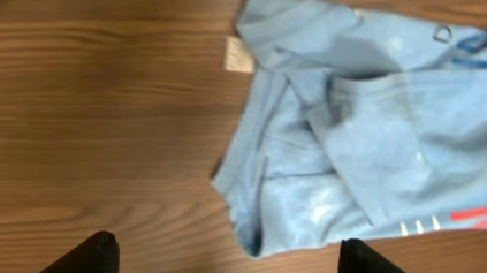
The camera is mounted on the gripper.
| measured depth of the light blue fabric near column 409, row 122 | 28.0 cm |
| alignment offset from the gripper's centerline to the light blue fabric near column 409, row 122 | 13.4 cm to the right; 5.3 cm down |
